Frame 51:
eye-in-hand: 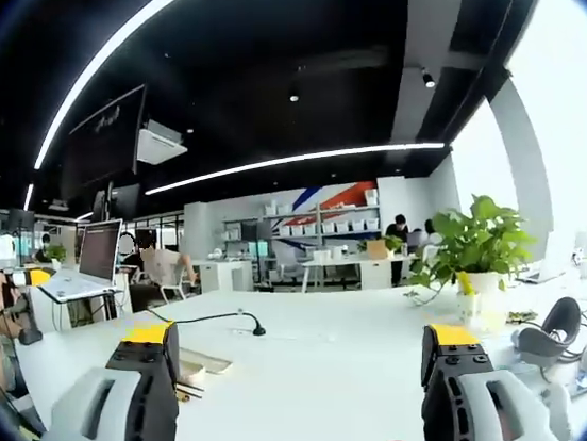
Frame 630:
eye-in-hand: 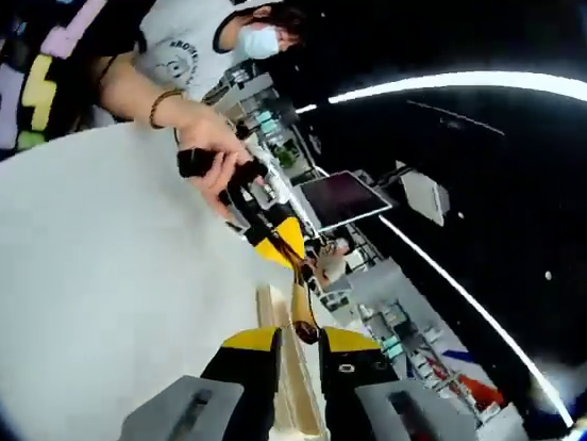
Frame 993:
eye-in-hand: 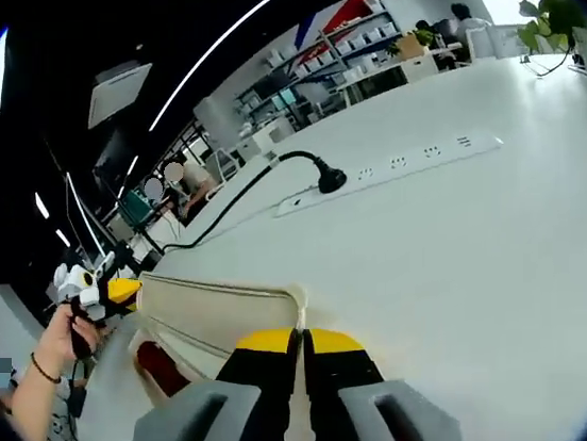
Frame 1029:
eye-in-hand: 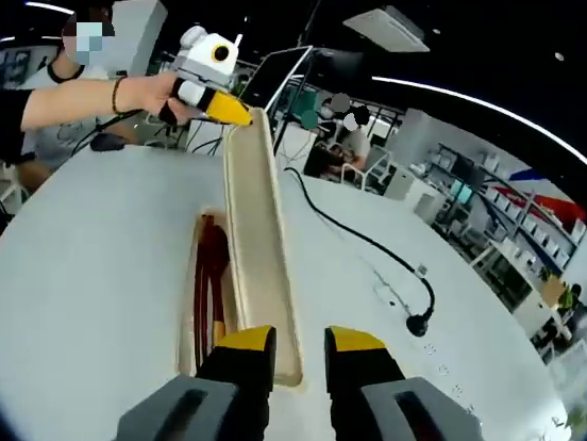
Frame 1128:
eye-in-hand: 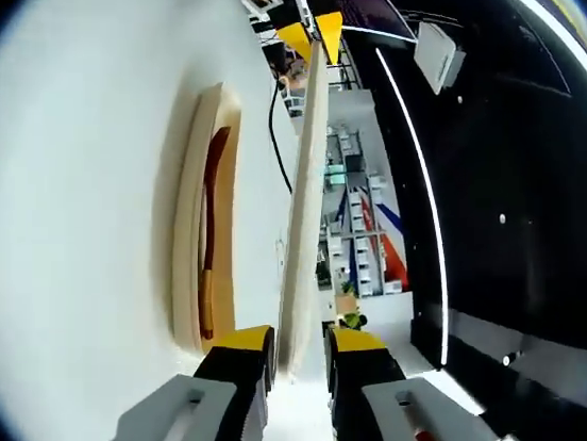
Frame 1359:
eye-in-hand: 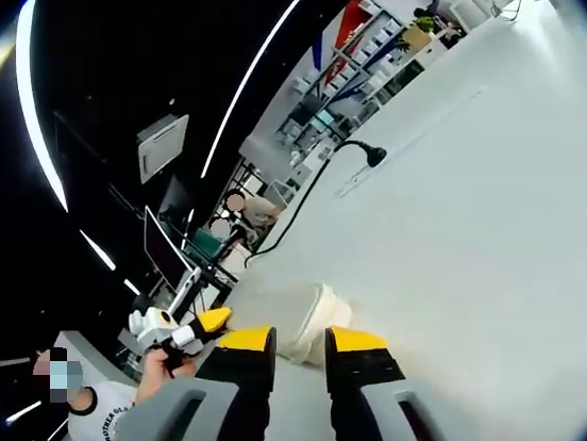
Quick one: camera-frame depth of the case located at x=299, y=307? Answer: 0.14 m
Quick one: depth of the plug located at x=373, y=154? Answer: 0.32 m
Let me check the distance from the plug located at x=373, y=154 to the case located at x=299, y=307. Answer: 0.27 m
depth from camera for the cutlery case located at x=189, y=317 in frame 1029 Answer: 0.18 m
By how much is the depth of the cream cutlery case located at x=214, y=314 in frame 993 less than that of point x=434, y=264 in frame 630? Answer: 3.62 m
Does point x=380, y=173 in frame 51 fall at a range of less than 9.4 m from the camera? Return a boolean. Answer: True
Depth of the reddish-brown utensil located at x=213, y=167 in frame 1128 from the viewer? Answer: 0.18 m
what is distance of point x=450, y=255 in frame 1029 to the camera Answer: 0.62 m
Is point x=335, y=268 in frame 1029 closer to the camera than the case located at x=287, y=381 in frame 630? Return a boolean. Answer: False
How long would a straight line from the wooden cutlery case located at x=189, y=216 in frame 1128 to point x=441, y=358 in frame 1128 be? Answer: 4.52 m
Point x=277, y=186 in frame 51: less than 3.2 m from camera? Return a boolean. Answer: False
